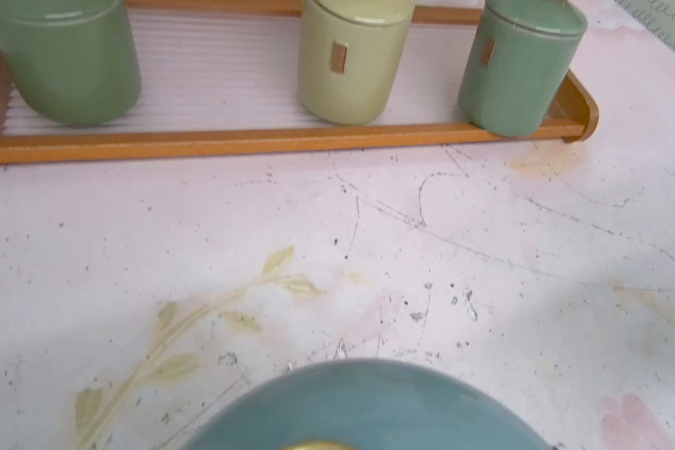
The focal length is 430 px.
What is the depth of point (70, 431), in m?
0.21
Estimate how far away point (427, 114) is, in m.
0.39
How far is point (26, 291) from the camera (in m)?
0.24
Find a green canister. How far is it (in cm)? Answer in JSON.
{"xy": [530, 30], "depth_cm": 30.7}
